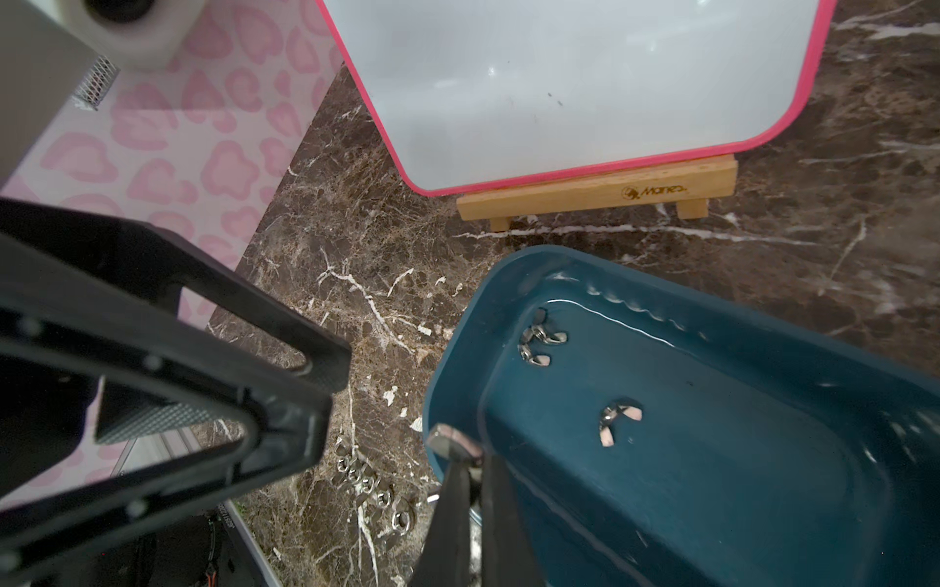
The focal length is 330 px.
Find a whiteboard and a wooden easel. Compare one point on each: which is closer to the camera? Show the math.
Whiteboard: pixel (510, 92), depth ≈ 22.4 cm
Wooden easel: pixel (687, 182), depth ≈ 20.2 cm
Depths: 20.2 < 22.4
Closer: wooden easel
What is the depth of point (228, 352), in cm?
6.6
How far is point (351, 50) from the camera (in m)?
0.244
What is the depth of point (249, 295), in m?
0.110
